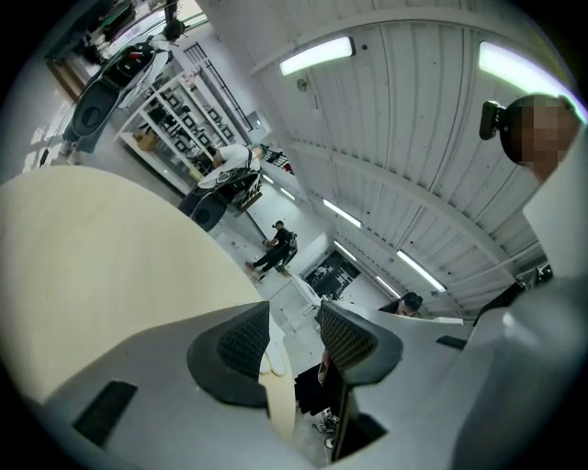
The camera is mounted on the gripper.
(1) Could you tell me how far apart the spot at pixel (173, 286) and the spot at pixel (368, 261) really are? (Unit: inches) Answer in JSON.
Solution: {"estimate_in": 223.0}
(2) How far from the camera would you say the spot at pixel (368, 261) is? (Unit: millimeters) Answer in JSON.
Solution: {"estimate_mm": 4928}
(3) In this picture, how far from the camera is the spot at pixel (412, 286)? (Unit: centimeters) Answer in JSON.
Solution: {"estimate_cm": 351.7}
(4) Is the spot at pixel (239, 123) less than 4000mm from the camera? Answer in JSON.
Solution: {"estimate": true}
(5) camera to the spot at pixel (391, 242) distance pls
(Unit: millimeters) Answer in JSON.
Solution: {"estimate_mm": 3146}
